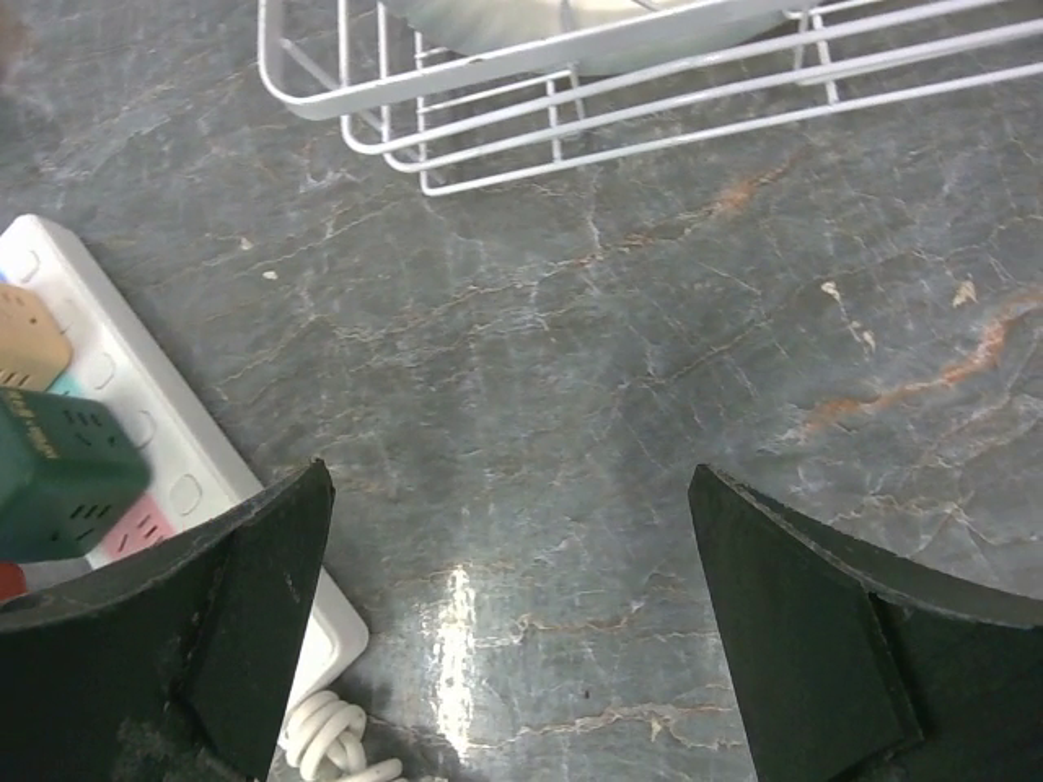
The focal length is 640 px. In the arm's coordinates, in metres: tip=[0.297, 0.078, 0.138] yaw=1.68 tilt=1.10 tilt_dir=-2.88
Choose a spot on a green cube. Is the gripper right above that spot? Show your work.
Green cube: at (74, 473)
Where the gripper would land: (594, 502)
Error right in the picture ~ -0.197 m
Error up in the picture ~ 0.012 m
Picture right, in the arm's axes = (cos(yaw), sin(yaw)) = (cos(1.68), sin(1.68)) = (-0.109, 0.994)
Picture up, in the arm's axes = (-sin(yaw), cos(yaw)) = (-0.994, -0.109)
Move = error right * picture right + error up * picture up = -0.197 * (-0.109, 0.994) + 0.012 * (-0.994, -0.109) = (0.010, -0.197) m
Target = tip + move = (0.297, 0.078) + (0.010, -0.197) = (0.307, -0.119) m
Length of the move = sqrt(0.010**2 + (-0.197)**2) = 0.197 m
Lined up (within 0.02 m)? 0.197 >= 0.02, so no
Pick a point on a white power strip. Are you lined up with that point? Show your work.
White power strip: at (201, 479)
Where the gripper would land: (594, 502)
Error right in the picture ~ -0.172 m
Error up in the picture ~ 0.011 m
Picture right, in the arm's axes = (cos(yaw), sin(yaw)) = (cos(1.68), sin(1.68)) = (-0.109, 0.994)
Picture up, in the arm's axes = (-sin(yaw), cos(yaw)) = (-0.994, -0.109)
Move = error right * picture right + error up * picture up = -0.172 * (-0.109, 0.994) + 0.011 * (-0.994, -0.109) = (0.008, -0.172) m
Target = tip + move = (0.297, 0.078) + (0.008, -0.172) = (0.305, -0.094) m
Length of the move = sqrt(0.008**2 + (-0.172)**2) = 0.172 m
Lined up (within 0.02 m)? 0.172 >= 0.02, so no
